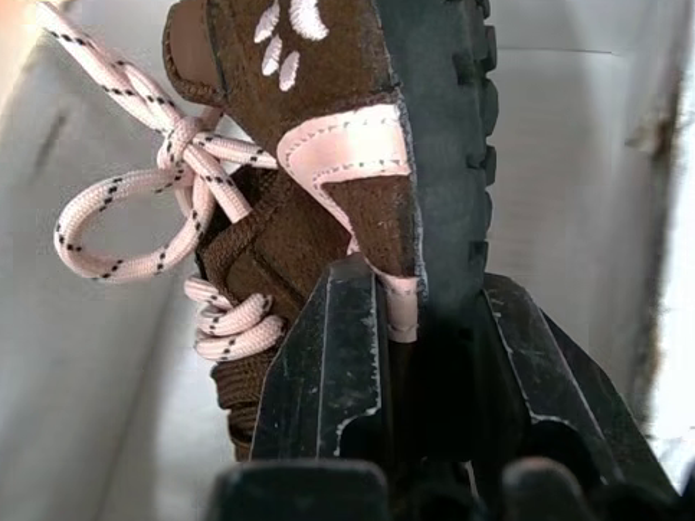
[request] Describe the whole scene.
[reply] A brown shoe or boot with a dark sole lies on its side on a pale grey surface, with its speckled pink laces tied and looped to the left. Black gripper jaws reach in from the bottom of the view, one on each side of the shoe. There is a worn, brownish patch along the bright right-hand edge.
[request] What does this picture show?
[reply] A black gripper is closing around a brown shoe with pink trim and pale pink laces, over a grey-white surface.
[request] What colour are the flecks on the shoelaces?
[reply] Black
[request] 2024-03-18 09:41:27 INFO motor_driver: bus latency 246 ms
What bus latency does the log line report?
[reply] 246 ms
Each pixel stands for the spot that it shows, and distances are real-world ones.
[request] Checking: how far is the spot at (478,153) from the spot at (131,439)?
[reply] approx. 0.195 metres
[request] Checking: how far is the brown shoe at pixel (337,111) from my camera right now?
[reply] approx. 0.083 metres
